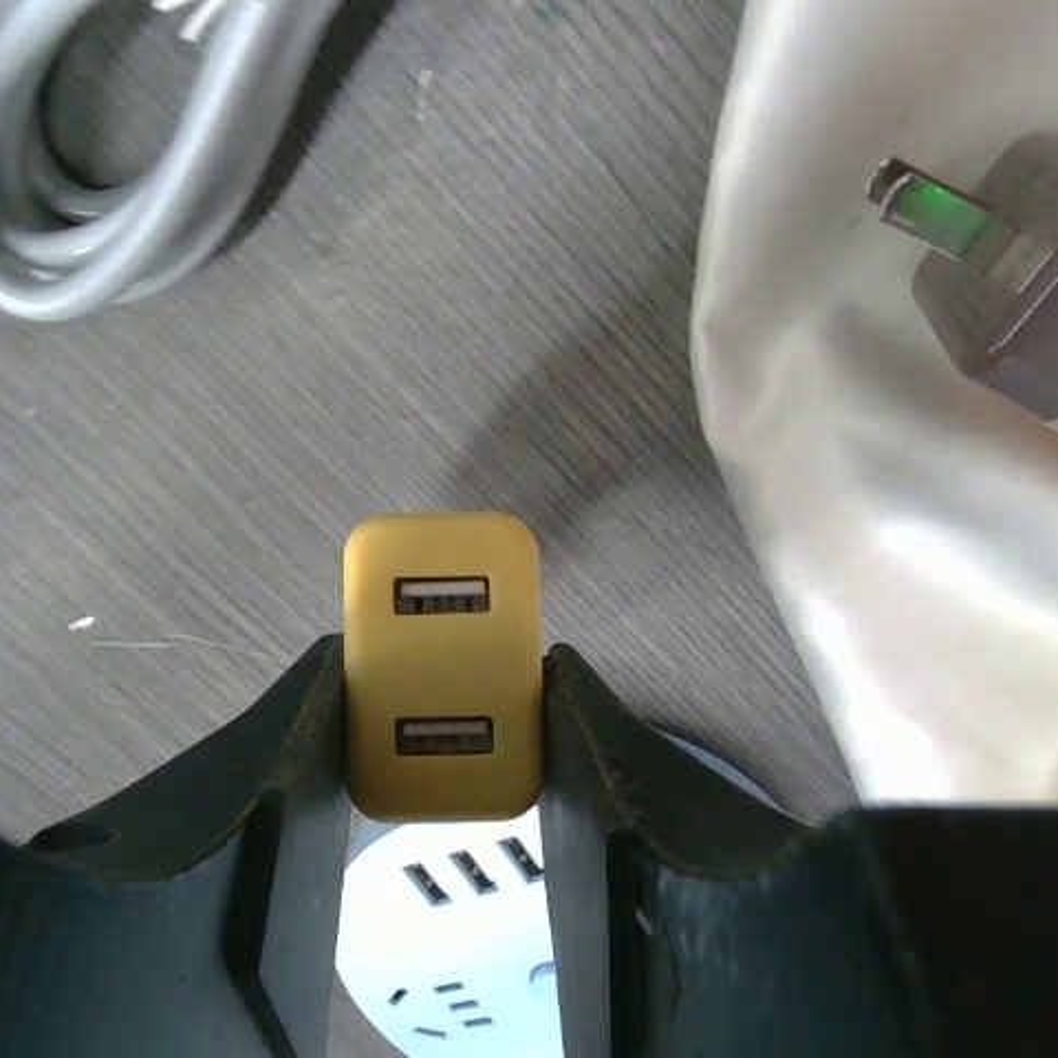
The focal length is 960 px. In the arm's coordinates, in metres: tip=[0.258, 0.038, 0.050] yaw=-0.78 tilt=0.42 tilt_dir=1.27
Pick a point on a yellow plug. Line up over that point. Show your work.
Yellow plug: pixel (444, 682)
Going straight down, the gripper lands at: (442, 656)
Offset right in the image: about 0.005 m
Offset up in the image: about 0.012 m, ignoring height (the point only appears below the landing spot because of the viewpoint)
Image right, in the arm's axes = (cos(yaw), sin(yaw)) = (cos(-0.78), sin(-0.78)) = (0.711, -0.703)
Image up, in the arm's axes = (-sin(yaw), cos(yaw)) = (0.703, 0.711)
Move = offset right * image right + offset up * image up = 0.005 * (0.711, -0.703) + 0.012 * (0.703, 0.711) = (0.012, 0.005) m
Target = tip + move = (0.258, 0.038) + (0.012, 0.005) = (0.270, 0.043) m
Length of the move = sqrt(0.012^2 + 0.005^2) = 0.013 m
Lined up before moving (within 0.02 m)? 0.013 < 0.02, so yes
